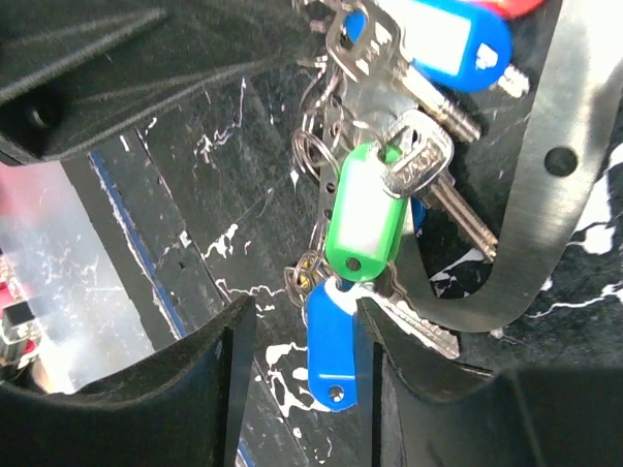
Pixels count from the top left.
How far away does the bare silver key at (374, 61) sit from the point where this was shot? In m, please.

Roughly 0.128 m.

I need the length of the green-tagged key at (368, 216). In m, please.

It's 0.041 m long.

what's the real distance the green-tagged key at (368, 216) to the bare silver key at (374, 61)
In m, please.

roughly 0.046 m

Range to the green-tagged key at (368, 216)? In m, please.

I'd say 0.145 m.

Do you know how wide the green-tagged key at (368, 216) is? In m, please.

Maybe 0.023 m.

